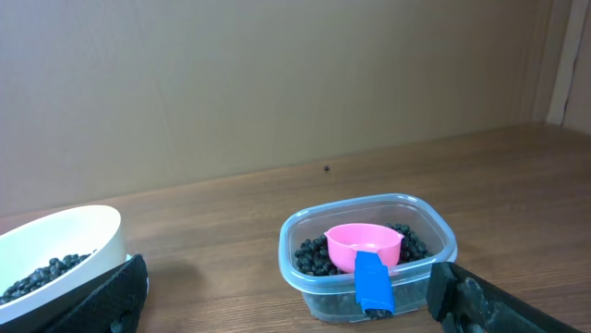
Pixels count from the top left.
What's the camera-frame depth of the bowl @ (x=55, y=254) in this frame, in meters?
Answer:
0.376 meters
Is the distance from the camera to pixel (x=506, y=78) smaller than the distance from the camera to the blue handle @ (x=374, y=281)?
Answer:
no
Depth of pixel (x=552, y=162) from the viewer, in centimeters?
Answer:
48.5 centimeters
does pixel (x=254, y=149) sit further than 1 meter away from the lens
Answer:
no
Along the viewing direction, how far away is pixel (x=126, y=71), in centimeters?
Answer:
54.9 centimeters
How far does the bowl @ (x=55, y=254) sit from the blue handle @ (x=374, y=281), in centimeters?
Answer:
39.7 centimeters
